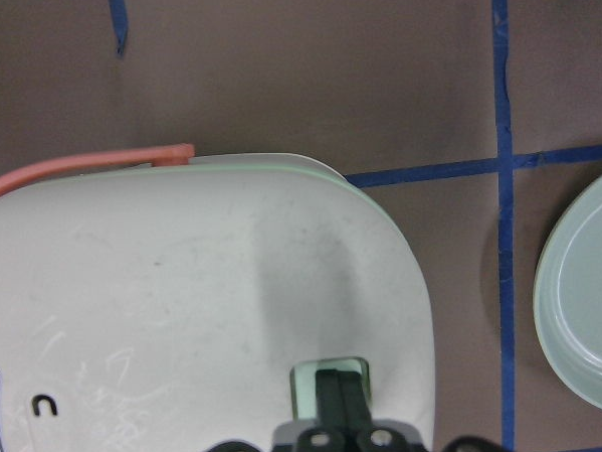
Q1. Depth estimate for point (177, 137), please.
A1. ~31.5 cm

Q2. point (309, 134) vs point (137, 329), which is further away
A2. point (309, 134)

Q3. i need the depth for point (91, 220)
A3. ~14.5 cm

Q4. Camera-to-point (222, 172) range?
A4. ~15.4 cm

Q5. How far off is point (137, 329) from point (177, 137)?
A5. ~19.7 cm

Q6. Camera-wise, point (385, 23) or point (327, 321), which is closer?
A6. point (327, 321)

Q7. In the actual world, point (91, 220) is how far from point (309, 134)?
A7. ~19.4 cm

